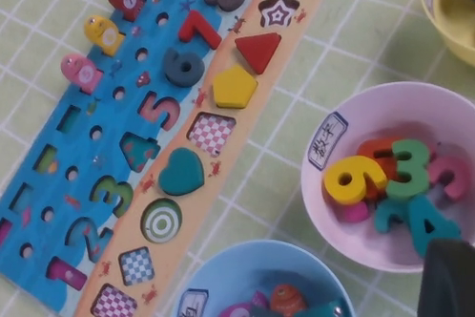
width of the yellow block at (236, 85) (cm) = 4
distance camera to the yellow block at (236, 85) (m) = 0.45
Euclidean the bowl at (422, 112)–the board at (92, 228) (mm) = 266
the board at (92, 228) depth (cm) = 46
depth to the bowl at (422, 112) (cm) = 38
